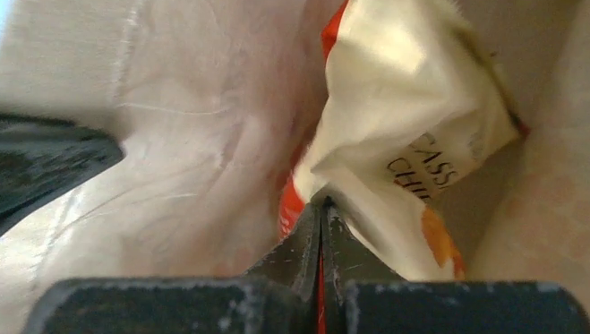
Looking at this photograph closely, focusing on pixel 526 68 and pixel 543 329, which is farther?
pixel 526 68

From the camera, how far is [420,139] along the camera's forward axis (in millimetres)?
155

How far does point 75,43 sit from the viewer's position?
0.09 m

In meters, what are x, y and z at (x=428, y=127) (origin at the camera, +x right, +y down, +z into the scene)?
(0.054, -0.016, 0.151)

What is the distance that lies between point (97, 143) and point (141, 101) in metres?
0.02

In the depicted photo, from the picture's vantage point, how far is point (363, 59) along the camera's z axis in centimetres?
14.1

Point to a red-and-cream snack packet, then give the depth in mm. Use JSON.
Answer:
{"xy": [406, 112], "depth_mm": 142}

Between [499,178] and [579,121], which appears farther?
[499,178]

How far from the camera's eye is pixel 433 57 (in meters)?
0.14

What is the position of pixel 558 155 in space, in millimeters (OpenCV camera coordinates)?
(155, -7, 214)

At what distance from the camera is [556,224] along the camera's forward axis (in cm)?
21.0

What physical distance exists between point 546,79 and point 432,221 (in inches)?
5.97

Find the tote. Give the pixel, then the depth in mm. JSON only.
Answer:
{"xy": [182, 67], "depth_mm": 123}

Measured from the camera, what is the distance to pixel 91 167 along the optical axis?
111 millimetres

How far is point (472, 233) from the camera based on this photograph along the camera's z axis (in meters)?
0.26

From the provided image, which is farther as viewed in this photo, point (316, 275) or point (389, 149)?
point (389, 149)

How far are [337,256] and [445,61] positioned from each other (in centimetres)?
9.4

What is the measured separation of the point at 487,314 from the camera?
32mm
